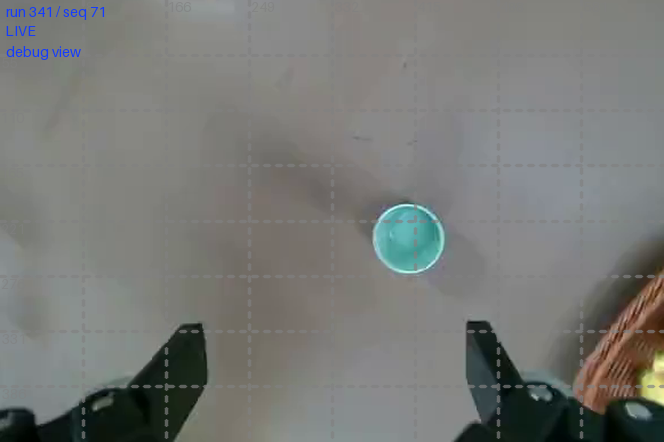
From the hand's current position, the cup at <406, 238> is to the right.
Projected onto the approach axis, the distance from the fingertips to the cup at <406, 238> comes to 399 mm.
